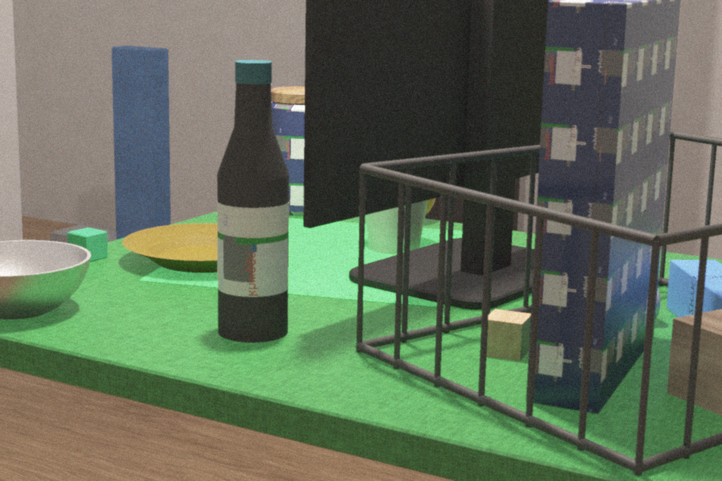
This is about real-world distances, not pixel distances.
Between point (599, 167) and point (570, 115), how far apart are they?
42 mm

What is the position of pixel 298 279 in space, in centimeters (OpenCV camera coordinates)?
(-6.2, 3.9, 122.5)

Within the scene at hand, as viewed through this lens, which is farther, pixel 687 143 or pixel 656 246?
pixel 687 143

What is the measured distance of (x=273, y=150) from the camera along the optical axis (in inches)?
39.70

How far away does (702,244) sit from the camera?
2.551 ft

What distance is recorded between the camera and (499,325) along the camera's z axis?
3.273ft

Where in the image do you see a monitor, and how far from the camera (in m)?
[421, 108], 1.138 m

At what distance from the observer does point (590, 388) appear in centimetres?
88.3

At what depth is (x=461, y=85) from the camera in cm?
118.4

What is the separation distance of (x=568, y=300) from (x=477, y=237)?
1.119 ft

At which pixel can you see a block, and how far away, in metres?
(90, 241), 1.274 metres

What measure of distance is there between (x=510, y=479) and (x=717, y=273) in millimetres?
385

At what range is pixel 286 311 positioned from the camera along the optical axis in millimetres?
1047

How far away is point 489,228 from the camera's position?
2.838ft

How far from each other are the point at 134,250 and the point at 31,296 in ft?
0.660

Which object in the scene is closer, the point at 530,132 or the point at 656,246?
the point at 656,246

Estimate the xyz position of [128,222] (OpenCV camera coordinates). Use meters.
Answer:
(-0.588, -0.045, 3.122)

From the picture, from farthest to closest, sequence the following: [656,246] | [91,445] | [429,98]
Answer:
[91,445] → [429,98] → [656,246]

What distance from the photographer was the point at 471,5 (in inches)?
46.26
